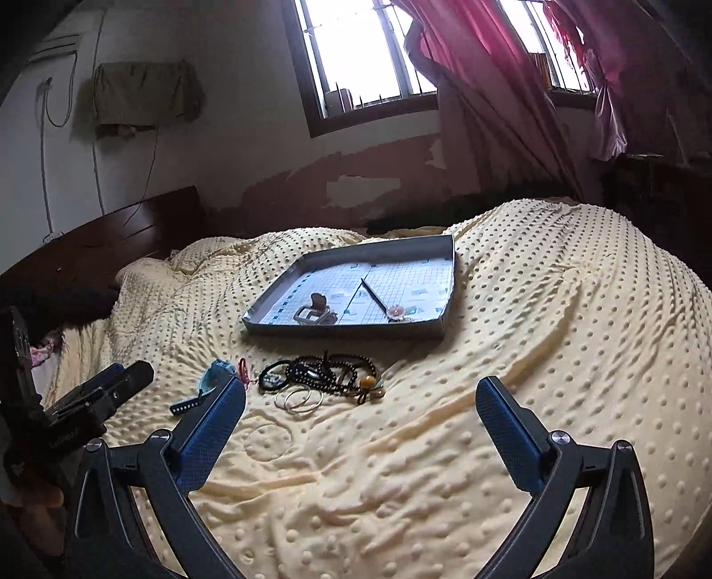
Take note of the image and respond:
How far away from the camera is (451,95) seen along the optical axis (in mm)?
880

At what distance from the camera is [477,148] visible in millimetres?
945

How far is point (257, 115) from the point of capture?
118.5cm

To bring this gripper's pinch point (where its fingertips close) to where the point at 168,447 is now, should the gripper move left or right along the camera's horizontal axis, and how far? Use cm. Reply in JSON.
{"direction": "left", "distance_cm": 5.7}

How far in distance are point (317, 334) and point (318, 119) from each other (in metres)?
1.214

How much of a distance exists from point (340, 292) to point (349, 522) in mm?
386

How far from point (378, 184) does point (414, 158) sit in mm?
212

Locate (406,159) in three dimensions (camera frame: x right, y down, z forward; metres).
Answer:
(0.222, -0.649, 1.122)

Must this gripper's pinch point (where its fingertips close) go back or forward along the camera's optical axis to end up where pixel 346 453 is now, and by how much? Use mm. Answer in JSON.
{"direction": "forward", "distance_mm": 79}

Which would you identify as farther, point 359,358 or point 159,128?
point 159,128

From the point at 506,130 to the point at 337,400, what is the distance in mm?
1182

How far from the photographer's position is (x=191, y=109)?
1183mm

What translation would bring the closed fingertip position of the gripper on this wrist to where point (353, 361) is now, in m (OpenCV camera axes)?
(-0.005, 0.040, 0.209)

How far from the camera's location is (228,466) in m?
0.210

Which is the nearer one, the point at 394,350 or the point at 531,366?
the point at 531,366

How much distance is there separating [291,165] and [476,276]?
123.3cm

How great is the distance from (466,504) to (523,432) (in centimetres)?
12.7

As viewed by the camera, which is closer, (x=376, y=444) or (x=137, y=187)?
(x=376, y=444)

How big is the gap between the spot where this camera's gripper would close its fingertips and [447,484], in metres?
0.121

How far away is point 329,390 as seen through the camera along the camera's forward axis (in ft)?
0.983

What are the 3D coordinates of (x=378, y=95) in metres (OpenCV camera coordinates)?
(0.106, -1.032, 1.091)

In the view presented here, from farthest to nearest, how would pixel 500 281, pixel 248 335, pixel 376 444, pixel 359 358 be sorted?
pixel 248 335 > pixel 500 281 > pixel 359 358 > pixel 376 444

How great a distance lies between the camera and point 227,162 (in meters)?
1.366

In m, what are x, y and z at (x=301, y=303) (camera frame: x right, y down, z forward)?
(-0.102, 0.004, 0.498)

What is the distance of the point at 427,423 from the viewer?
0.691 ft

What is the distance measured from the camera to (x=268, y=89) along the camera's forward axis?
43.24 inches

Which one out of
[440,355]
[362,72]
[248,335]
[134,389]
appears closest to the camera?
[134,389]
